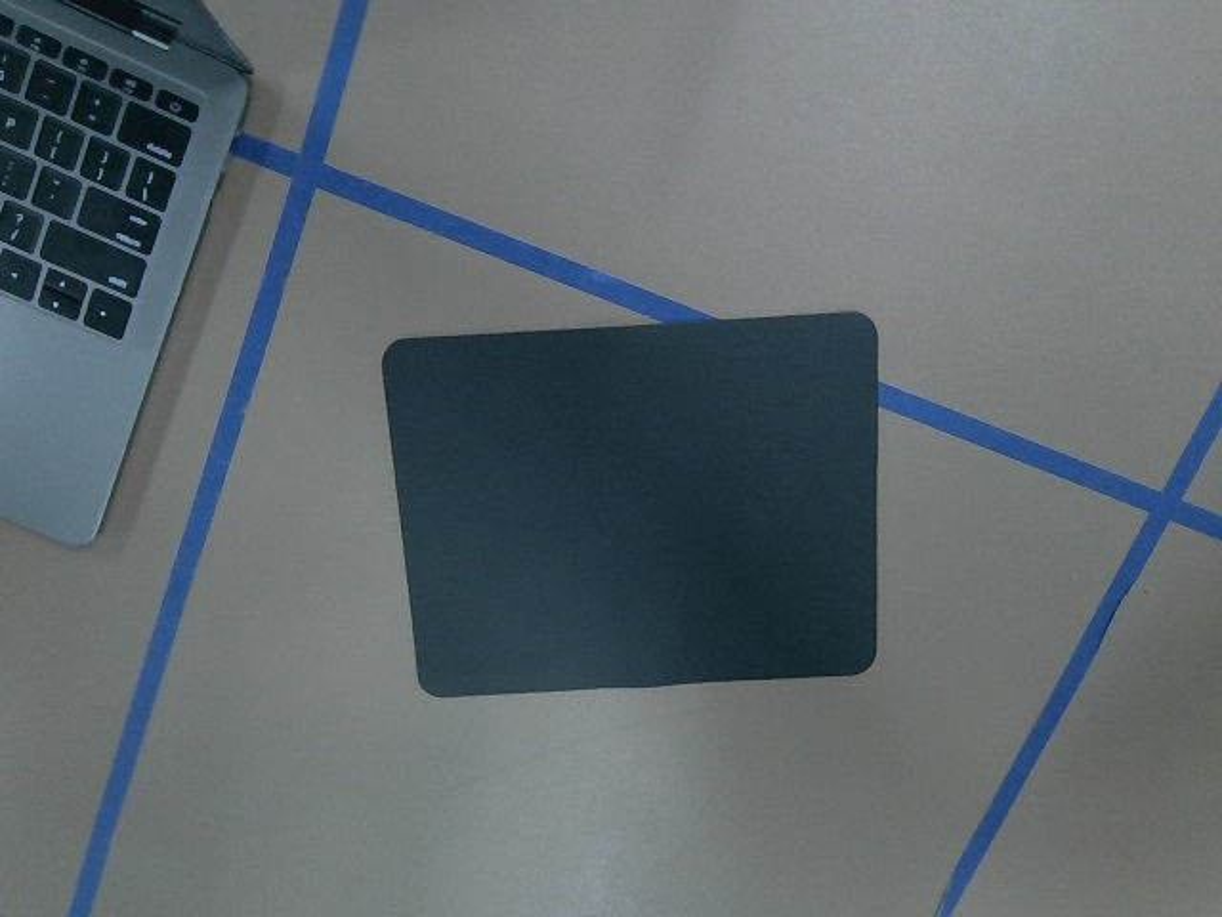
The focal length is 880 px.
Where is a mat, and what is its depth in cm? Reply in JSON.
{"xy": [634, 501], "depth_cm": 38.7}
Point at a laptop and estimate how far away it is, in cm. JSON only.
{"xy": [77, 251], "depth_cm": 35.6}
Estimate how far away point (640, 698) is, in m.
0.408
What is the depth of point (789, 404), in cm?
37.8
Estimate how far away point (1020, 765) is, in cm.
41.5
